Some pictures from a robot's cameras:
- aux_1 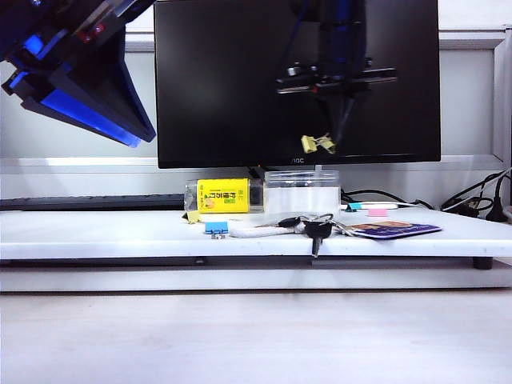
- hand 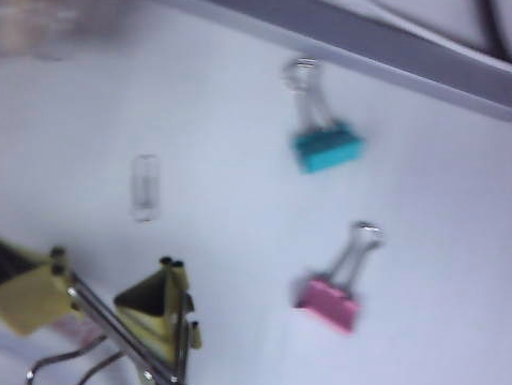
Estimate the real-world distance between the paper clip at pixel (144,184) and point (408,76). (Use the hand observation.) approximately 13.0 centimeters
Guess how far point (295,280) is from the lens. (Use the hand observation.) approximately 21.9 centimeters
